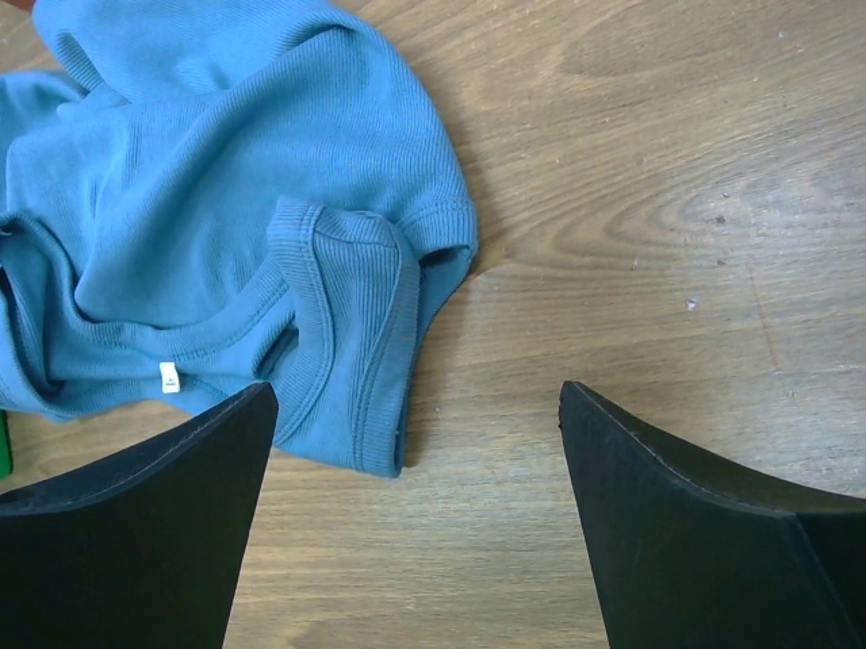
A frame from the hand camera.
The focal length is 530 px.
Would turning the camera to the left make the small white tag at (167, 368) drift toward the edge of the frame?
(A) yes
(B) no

B

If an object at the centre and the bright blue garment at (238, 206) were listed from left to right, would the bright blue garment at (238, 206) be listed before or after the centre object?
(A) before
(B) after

A

